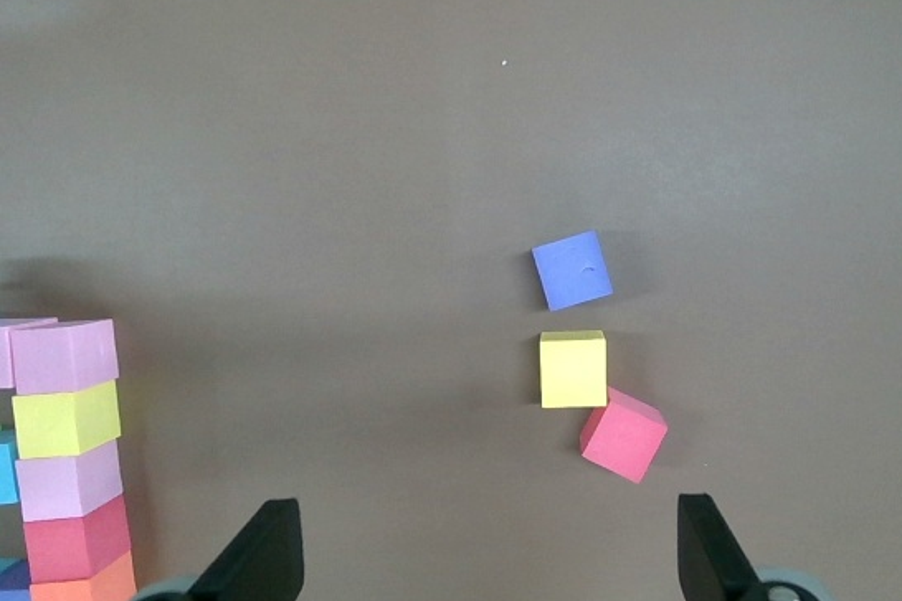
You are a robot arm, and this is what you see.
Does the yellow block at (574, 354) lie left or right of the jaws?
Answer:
right
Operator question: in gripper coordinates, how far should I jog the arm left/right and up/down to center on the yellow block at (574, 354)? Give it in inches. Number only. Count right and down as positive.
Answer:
2.0, 2.4
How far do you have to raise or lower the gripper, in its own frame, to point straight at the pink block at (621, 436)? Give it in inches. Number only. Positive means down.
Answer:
5.4
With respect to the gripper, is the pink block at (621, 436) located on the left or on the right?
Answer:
right
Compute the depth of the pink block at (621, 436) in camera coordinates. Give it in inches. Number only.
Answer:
23.2
